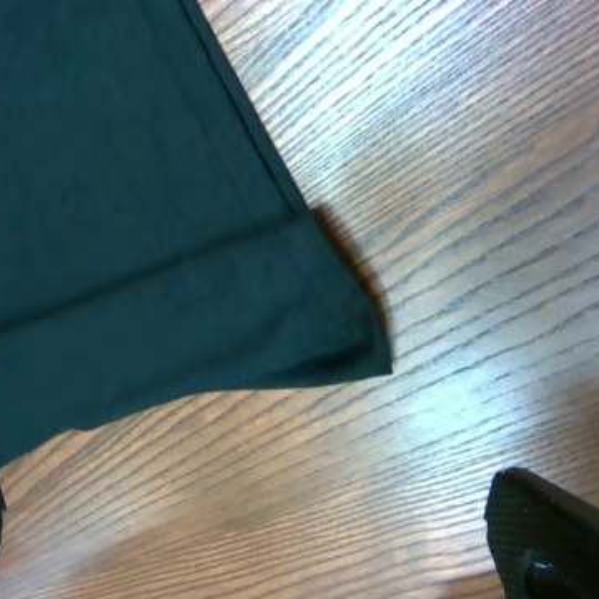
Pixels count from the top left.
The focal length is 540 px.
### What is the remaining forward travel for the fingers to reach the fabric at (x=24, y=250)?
0.210 metres.

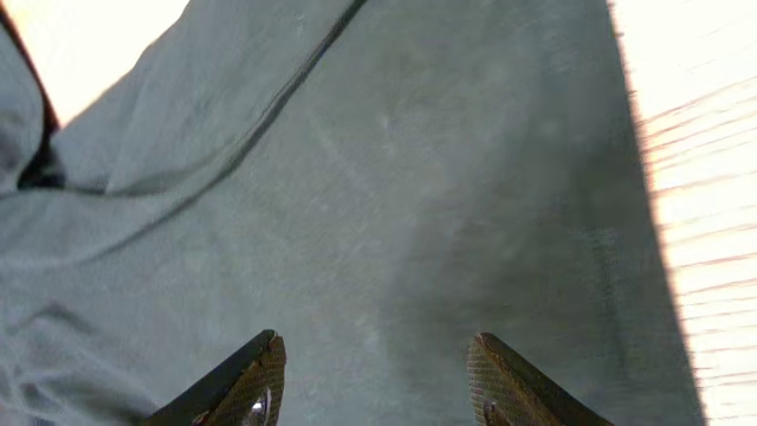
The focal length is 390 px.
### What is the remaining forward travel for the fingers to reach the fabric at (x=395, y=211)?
0.083 metres.

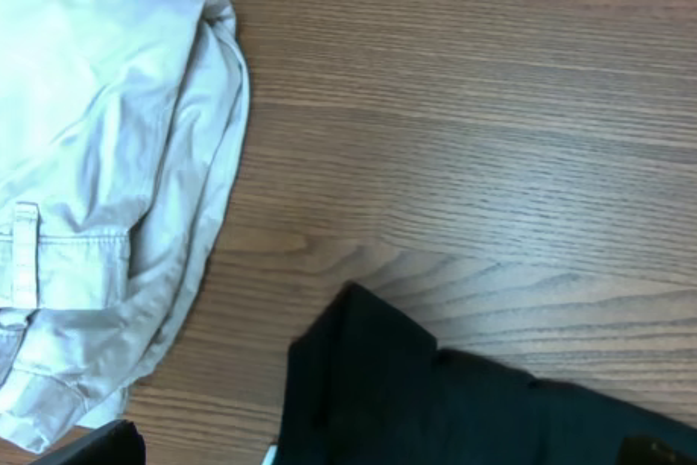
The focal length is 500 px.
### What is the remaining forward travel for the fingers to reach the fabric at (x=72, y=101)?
0.201 metres.

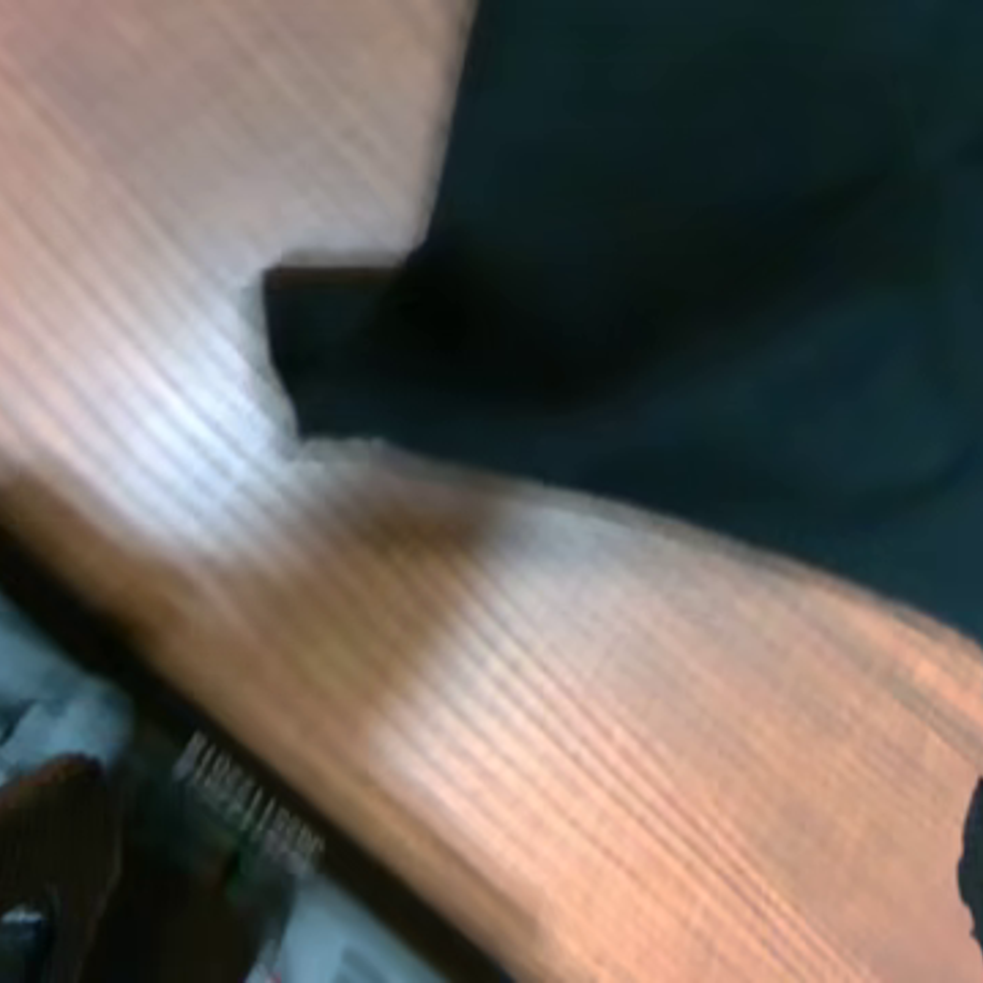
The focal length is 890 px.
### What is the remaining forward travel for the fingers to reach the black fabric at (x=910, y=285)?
0.098 metres.

